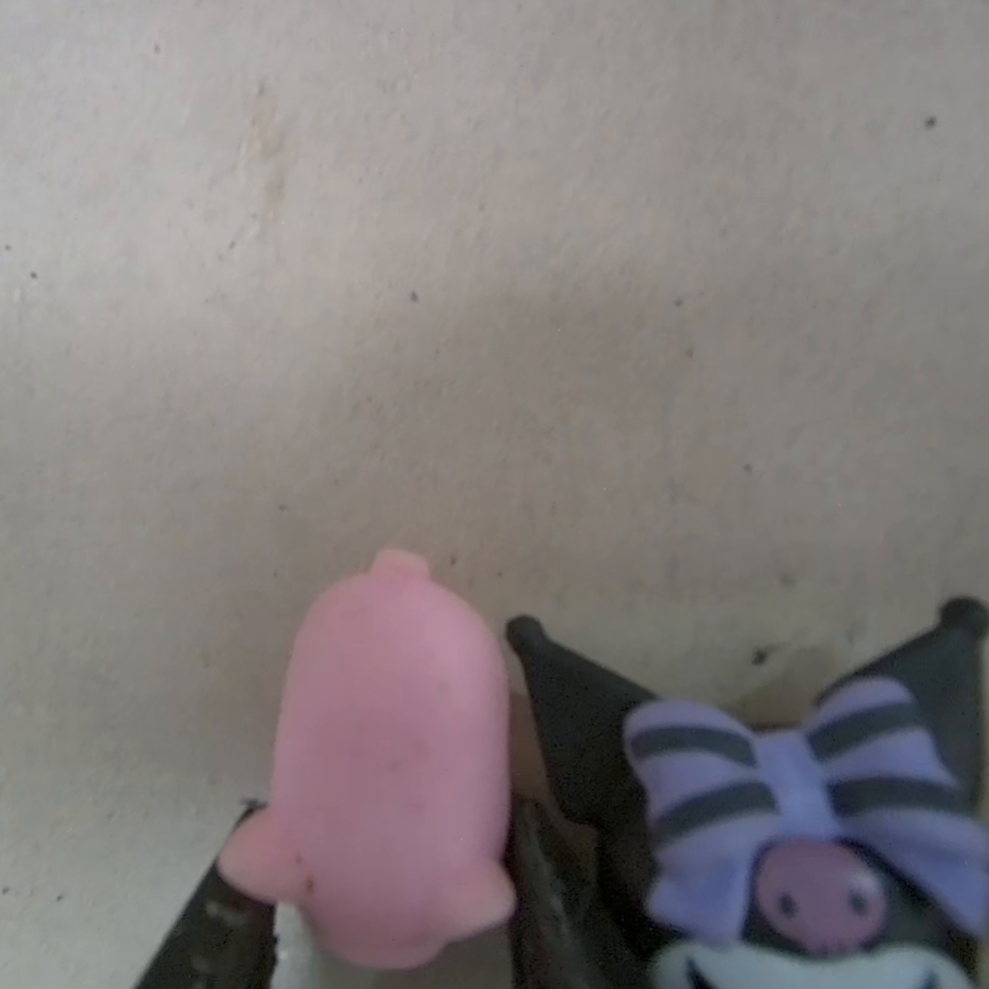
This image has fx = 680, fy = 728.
Prompt: What width must the gripper clear to close on the pink pig at (375,843)? Tell me briefly.
Response: 3.0 cm, roughly.

Prompt: the depth at the pink pig at (375,843)? Tell me briefly.
Response: Estimated at 7.6 cm.

